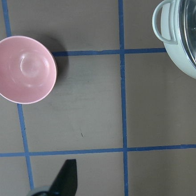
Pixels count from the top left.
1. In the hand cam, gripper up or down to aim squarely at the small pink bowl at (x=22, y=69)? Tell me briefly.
That's a move up.
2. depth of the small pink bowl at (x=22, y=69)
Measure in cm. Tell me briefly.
About 44.8 cm from the camera.
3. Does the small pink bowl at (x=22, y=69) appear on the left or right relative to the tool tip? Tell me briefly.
I'd say left.
